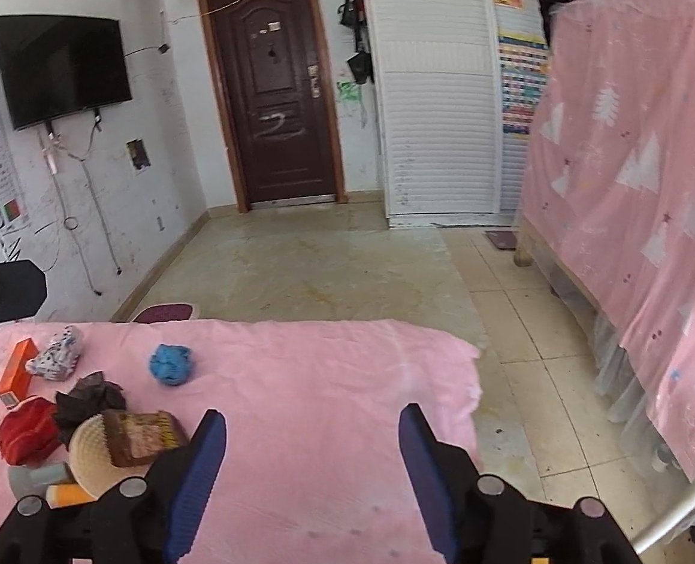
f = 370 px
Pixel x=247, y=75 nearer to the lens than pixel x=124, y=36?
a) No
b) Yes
a
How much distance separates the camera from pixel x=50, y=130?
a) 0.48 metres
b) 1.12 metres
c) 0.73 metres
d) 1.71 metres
b
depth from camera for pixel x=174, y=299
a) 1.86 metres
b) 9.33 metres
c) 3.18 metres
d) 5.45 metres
a
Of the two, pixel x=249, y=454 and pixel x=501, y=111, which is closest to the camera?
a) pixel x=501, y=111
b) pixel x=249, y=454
b
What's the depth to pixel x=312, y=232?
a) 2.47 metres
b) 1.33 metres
a
